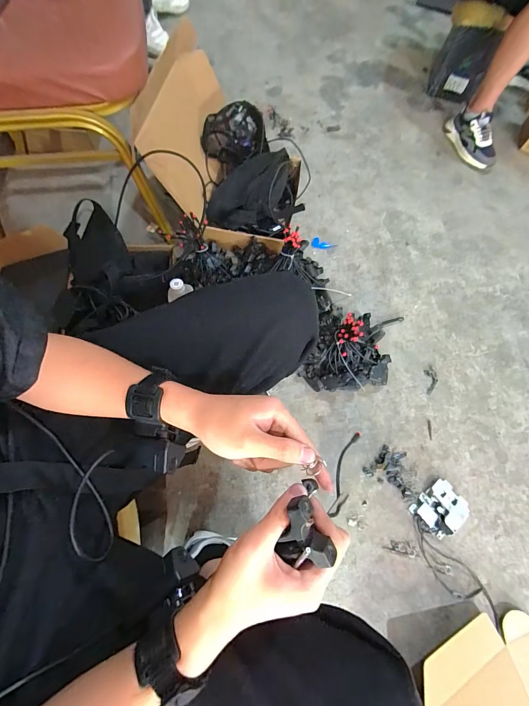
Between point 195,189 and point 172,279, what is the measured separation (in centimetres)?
31.7

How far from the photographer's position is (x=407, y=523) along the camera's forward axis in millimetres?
750

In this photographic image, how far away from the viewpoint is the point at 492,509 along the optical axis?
0.77 m

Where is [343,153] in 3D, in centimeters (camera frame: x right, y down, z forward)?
(30.6, -77.7, 120.8)

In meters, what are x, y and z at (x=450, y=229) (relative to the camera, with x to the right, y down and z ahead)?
(0.650, -0.435, 1.085)

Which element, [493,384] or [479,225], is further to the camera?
[479,225]

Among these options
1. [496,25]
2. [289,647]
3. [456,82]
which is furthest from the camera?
[456,82]

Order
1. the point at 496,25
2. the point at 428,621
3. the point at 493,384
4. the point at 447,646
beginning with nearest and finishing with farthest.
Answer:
the point at 447,646, the point at 428,621, the point at 493,384, the point at 496,25

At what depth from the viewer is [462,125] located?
1188 millimetres

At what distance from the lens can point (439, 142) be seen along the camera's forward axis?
125.0cm

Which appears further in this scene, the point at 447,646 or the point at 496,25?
the point at 496,25

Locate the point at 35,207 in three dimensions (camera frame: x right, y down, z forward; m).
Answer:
(-0.782, -0.497, 1.065)

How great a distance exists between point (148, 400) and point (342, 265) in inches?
33.84

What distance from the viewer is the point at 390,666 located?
0.28 meters

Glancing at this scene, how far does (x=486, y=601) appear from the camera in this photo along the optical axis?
0.70 metres

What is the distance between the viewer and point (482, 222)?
3.643 ft

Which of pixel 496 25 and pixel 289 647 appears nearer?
pixel 289 647

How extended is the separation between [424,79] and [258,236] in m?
1.20

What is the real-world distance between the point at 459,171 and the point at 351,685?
152.1 centimetres

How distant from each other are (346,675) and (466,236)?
1.23 metres

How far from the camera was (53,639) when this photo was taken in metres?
0.29

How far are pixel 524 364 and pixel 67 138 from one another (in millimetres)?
1655

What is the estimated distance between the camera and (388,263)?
1.02 metres
